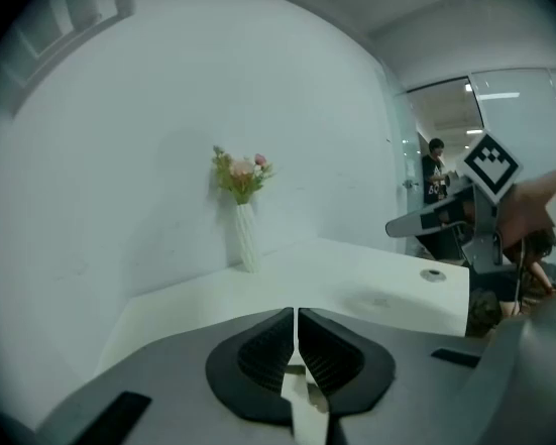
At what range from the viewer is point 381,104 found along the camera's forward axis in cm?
100.1

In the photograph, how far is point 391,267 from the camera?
1.099 ft

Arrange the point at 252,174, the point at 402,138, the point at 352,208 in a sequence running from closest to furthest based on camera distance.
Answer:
the point at 252,174
the point at 352,208
the point at 402,138

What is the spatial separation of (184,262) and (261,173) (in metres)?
0.384

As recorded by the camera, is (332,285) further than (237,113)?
No

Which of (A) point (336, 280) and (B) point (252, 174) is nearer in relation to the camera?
(A) point (336, 280)

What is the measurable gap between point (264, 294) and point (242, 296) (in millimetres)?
56

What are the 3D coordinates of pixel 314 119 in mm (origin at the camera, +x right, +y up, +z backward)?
(168, 511, -664)

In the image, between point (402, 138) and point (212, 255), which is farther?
point (402, 138)

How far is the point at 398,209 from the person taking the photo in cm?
119.7

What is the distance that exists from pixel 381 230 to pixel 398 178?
578 mm

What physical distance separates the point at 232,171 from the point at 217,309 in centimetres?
34.9

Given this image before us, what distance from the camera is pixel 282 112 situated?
22.87 inches

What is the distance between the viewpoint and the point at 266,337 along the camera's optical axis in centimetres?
7.1

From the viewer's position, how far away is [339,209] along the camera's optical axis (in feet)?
2.587

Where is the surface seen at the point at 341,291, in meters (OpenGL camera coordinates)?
(0.138, -0.151, -0.297)

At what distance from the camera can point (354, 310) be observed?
0.233 m

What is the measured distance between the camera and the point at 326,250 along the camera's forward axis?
535mm

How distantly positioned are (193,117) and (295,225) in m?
0.561

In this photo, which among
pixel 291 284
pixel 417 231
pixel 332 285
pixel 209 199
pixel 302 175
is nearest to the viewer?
pixel 417 231

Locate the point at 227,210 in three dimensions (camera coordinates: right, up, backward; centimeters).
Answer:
(-17.4, 4.3, -51.9)

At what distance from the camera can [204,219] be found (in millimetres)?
484

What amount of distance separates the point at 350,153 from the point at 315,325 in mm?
958
